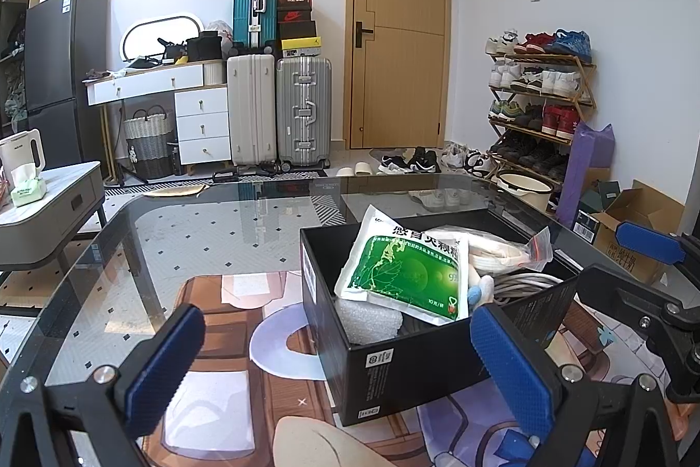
Query: how long is the green packet
[cm] Answer in JSON.
Result: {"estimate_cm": 7.6}
Query: Tell me the distance between the black box @ [428, 362] and the green packet @ [411, 271]. [cm] Answer in JSON.
Result: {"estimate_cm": 5.5}
Query: Of the black box @ [428, 362] and the green packet, which is a longer way from the camera? Answer in JSON.
Result: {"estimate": "green packet"}
